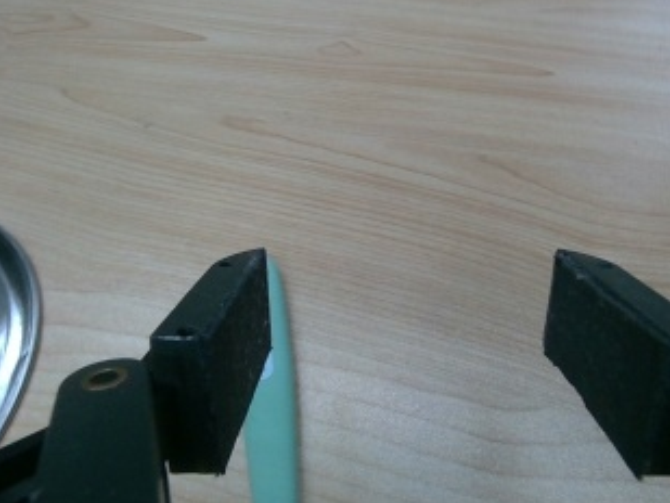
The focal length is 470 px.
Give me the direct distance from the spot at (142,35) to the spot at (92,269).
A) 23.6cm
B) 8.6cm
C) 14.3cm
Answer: C) 14.3cm
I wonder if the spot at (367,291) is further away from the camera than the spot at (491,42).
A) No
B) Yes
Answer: A) No
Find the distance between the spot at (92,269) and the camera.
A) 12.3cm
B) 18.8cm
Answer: B) 18.8cm
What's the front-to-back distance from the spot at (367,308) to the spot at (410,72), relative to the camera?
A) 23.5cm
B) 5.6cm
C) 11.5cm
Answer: B) 5.6cm
